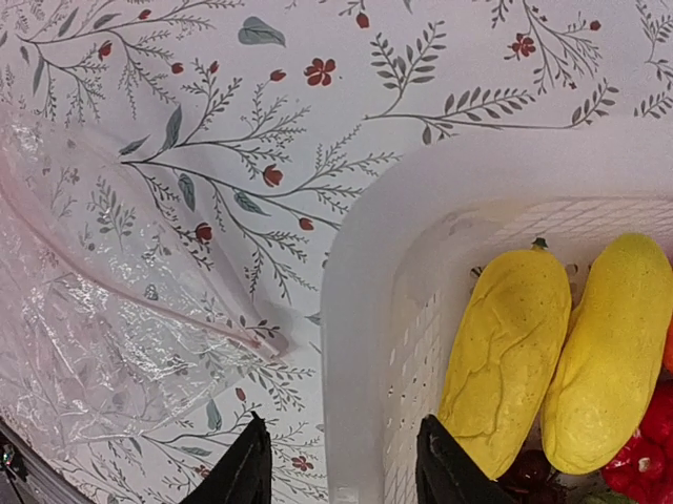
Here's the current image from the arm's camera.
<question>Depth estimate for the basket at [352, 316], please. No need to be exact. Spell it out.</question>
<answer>Eighteen centimetres.</answer>
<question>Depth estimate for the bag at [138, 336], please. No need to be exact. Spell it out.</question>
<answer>Twenty-two centimetres.</answer>
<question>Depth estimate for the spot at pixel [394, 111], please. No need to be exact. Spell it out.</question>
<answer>Seventeen centimetres.</answer>
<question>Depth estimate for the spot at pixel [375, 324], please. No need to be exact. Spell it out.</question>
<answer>Eighteen centimetres.</answer>
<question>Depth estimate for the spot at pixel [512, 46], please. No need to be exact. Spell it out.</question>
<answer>Fifteen centimetres.</answer>
